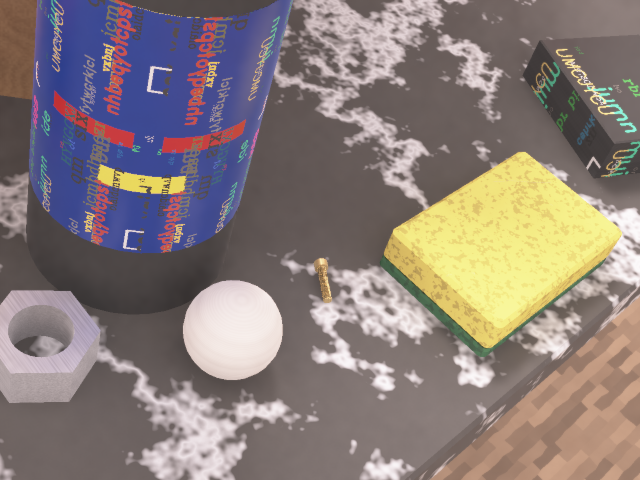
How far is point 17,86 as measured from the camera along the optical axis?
0.506 metres

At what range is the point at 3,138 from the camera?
49.2cm

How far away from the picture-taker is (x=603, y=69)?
1.954ft

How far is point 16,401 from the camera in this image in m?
0.402

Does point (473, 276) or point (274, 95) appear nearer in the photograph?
point (473, 276)

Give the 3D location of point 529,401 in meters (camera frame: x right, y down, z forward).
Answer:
(0.269, 0.207, 1.361)

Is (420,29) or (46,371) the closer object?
(46,371)

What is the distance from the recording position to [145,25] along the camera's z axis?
0.333 meters

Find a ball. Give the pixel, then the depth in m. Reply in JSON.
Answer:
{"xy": [232, 330], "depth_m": 0.405}

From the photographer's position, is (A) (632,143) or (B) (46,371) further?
(A) (632,143)

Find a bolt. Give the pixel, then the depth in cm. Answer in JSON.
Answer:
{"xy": [323, 278], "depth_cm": 47.5}

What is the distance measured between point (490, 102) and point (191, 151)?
0.265 metres

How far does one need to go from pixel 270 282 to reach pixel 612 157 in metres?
0.209

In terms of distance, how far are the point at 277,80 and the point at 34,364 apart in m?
0.233

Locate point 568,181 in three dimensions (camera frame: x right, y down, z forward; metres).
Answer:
(0.133, -0.031, 0.568)

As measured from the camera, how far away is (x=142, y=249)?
0.412 metres

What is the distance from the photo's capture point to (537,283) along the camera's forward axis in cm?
47.6

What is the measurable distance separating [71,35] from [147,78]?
29 millimetres

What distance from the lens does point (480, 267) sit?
1.555 feet
